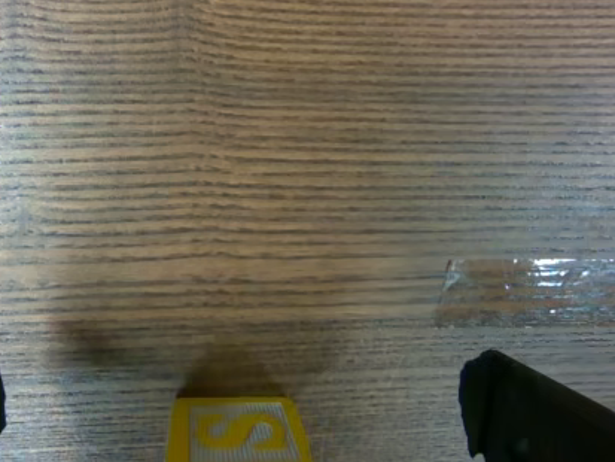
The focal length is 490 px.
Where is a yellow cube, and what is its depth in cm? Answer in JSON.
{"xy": [239, 437], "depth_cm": 10.2}
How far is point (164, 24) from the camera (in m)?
0.11
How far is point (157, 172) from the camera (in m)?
0.11
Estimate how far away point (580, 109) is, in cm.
12.0
